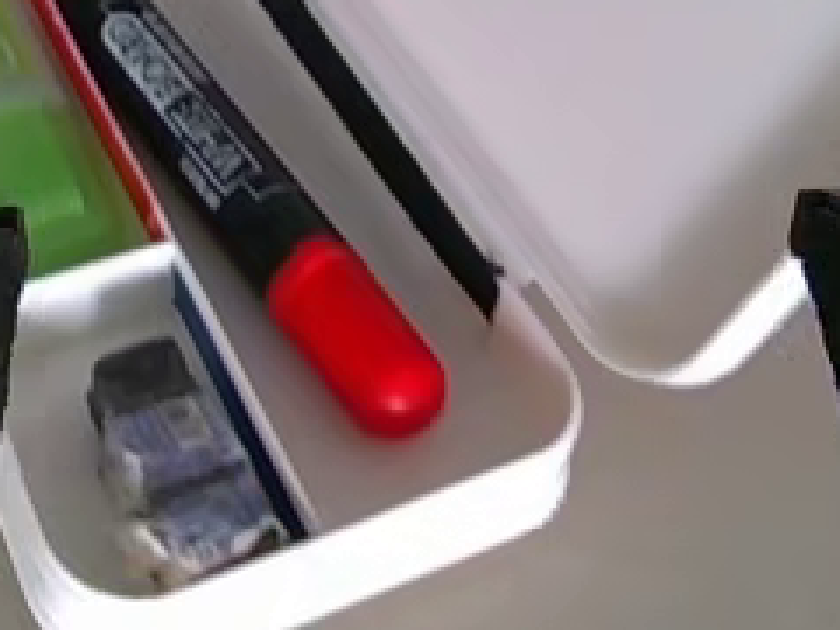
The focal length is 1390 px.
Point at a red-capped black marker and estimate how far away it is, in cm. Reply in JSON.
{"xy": [330, 302], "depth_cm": 22.2}
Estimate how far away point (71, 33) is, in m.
0.27
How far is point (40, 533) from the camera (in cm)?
19.0
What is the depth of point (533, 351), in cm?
21.9
